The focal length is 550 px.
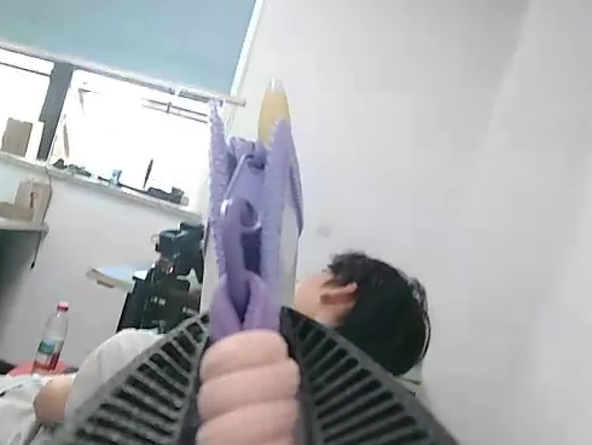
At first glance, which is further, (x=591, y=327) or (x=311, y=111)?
(x=311, y=111)

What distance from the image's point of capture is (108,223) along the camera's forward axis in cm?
214.7

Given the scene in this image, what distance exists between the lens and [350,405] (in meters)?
0.10

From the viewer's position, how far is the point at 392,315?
0.78 m

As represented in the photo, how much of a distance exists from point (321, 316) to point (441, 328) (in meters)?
1.12

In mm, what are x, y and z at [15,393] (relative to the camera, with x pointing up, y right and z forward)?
(-263, -432, 839)

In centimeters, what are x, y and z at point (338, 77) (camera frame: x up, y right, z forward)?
(53.1, 15.8, 200.7)

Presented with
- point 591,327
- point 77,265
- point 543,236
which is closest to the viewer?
point 591,327

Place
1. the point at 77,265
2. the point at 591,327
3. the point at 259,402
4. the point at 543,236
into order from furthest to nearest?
the point at 77,265, the point at 543,236, the point at 591,327, the point at 259,402

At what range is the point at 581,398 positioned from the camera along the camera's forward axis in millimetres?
1190

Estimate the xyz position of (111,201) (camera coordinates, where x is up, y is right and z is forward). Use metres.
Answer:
(0.083, -0.726, 2.145)

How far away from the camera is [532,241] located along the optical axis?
1670 mm

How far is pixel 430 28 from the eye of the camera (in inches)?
75.99

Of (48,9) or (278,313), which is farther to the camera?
(48,9)

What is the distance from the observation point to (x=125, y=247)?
84.02 inches

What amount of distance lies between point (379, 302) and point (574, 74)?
1304mm

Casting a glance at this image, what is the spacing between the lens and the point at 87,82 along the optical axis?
226.0 cm

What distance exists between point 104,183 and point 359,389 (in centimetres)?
220.0

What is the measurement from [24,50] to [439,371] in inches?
81.18

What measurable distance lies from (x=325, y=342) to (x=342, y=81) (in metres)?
1.97

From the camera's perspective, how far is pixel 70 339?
216.3 cm

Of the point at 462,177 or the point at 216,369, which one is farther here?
the point at 462,177

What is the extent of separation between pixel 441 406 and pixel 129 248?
4.174 feet
